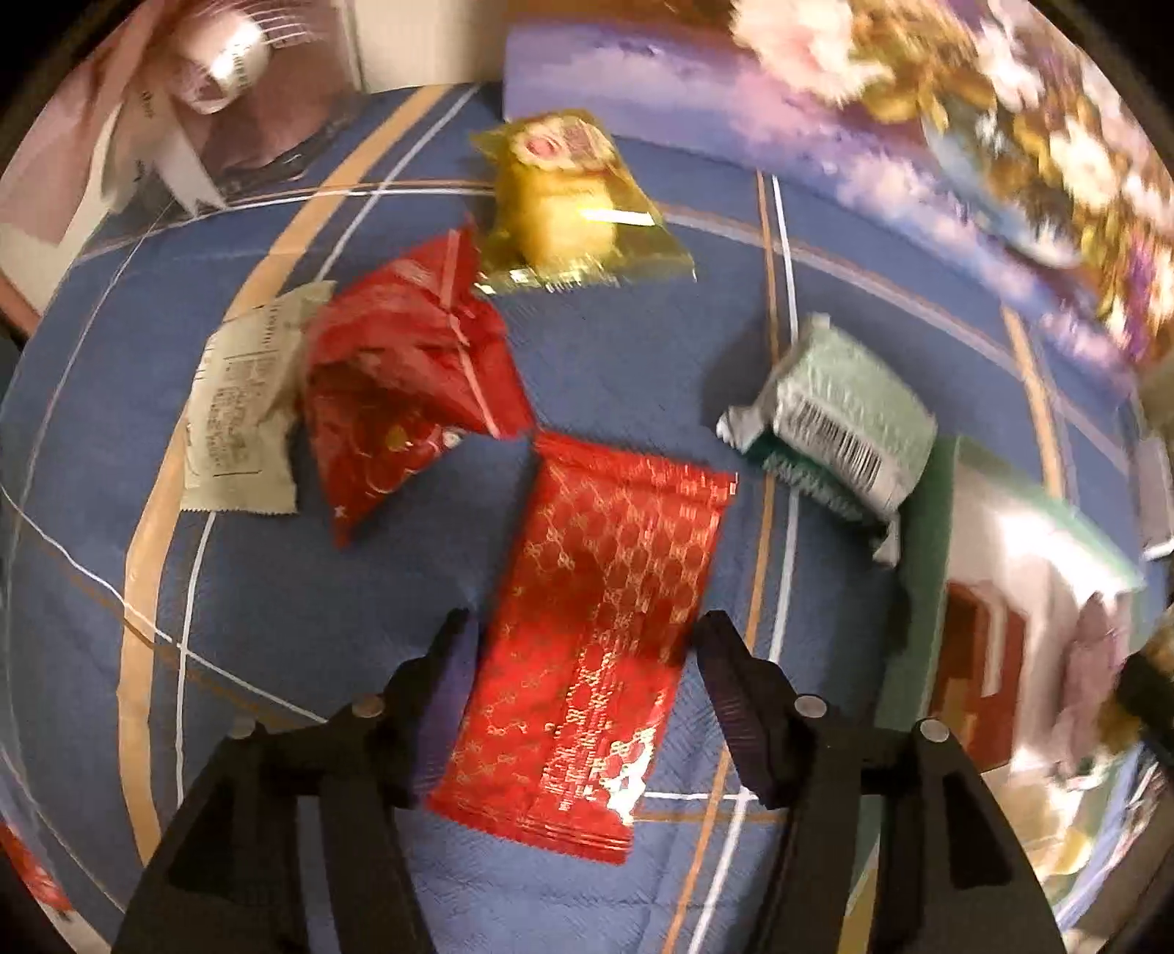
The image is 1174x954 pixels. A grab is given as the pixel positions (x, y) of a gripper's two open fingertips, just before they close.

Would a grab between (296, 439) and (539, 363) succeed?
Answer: Yes

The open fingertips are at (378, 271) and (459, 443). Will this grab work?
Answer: No

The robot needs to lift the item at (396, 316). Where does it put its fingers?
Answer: [[285, 466], [538, 309]]

